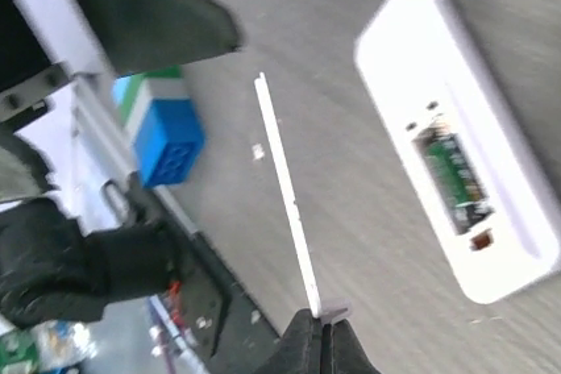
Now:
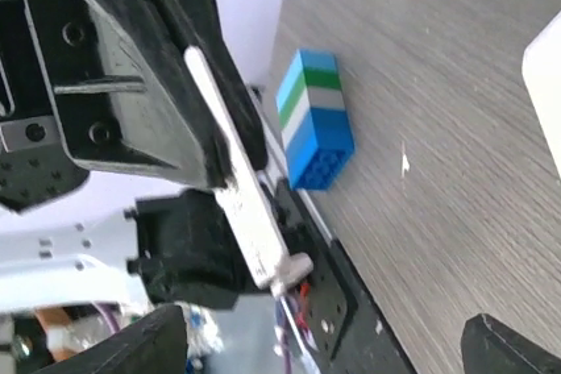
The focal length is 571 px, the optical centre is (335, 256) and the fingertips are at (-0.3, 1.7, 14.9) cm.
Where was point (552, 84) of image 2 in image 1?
[387, 75]
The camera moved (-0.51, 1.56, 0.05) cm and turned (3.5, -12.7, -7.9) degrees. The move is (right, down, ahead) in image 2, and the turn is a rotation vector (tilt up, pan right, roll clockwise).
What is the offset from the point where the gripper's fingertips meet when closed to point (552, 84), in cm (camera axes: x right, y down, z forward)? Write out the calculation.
Match in image 1: (387, 75)
Lens distortion: small
Corrected for the turn = (387, 75) rotated by (-3.5, 12.7, 7.9) degrees = (540, 123)
Shift in y = 123 - 84 = 39 px
Pixels from centre = 123 - 256 = -133 px
Depth = (focal length · move down - pixels from centre · move ahead) / shift = (571 · 1.56 - (-133) · 0.05) / 39 = (890.76 - (-6.65)) / 39 = 897.41 / 39 = 23.0 cm
Right of the camera = (x - centre x) · depth / focal length = (552 - 335) · 23.0 / 571 = 8.7 cm
Down from the camera = (y - centre y) · depth / focal length = (84 - 256) · 23.0 / 571 = -6.9 cm
From the fingertips = (right, down, depth) - fingertips = (8.7, -6.9, 23.0) - (-0.3, 1.7, 14.9) = (9.0, -8.6, 8.1) cm
Would closing now pinch that exact spot? no
